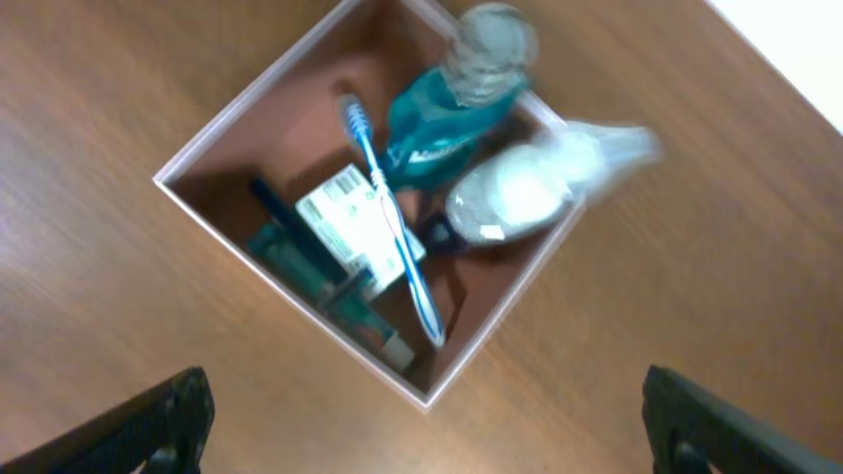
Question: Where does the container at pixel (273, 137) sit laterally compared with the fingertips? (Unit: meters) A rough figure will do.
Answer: Around 0.11 meters left.

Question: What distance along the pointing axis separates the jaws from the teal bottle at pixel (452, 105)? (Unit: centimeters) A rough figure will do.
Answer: 15 centimeters.

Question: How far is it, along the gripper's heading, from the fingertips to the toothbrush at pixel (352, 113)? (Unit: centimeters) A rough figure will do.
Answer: The toothbrush at pixel (352, 113) is 24 centimeters ahead.

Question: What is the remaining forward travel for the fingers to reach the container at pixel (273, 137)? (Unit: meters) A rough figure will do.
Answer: Estimated 0.25 meters.

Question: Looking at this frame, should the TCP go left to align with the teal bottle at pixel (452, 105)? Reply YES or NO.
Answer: NO

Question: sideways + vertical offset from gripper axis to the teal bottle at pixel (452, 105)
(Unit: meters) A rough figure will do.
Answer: Move the gripper 0.02 meters right and 0.04 meters up.

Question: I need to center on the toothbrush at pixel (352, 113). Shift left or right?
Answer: My answer: left.

